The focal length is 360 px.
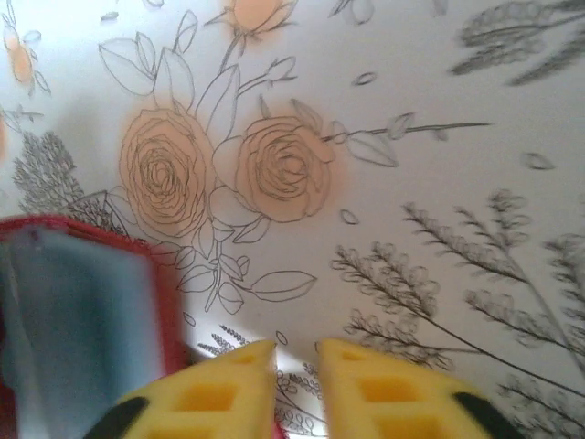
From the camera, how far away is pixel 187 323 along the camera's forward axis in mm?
116

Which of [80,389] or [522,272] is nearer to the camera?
[522,272]

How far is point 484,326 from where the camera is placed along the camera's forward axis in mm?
73

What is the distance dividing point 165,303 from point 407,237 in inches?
3.27

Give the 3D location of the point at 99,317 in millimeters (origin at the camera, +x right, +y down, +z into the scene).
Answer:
(-67, 33, 120)

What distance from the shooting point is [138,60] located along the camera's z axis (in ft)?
0.338

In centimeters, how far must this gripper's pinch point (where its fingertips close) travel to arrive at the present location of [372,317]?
2.3

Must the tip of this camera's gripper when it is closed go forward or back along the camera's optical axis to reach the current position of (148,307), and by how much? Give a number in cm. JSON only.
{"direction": "forward", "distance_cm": 2.4}

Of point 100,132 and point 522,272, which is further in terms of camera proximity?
point 100,132

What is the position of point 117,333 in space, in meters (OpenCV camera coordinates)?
(-0.059, 0.038, 0.118)

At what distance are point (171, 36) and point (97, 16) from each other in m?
0.031

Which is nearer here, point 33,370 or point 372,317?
point 372,317

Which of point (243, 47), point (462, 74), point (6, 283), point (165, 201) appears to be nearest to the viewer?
point (462, 74)

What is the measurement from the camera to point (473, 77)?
6.5 centimetres

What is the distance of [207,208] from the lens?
0.335ft

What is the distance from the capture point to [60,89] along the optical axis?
0.122 metres

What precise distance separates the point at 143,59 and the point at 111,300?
7.7 cm

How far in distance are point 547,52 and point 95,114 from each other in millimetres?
123

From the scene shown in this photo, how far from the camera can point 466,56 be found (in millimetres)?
65

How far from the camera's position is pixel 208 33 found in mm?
90

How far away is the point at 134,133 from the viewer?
0.110 meters

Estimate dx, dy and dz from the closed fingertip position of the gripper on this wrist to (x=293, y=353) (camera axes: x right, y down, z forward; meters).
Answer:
(-0.002, 0.001, 0.005)

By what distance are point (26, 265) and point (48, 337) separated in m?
0.027

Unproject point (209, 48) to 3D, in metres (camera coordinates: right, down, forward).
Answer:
(-0.022, -0.044, 0.091)

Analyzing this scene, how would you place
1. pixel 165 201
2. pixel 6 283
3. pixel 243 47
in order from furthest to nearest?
1. pixel 6 283
2. pixel 165 201
3. pixel 243 47

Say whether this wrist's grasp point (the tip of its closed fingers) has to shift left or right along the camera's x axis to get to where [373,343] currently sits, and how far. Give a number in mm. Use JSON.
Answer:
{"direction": "right", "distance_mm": 18}

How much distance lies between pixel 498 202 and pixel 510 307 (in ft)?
0.070
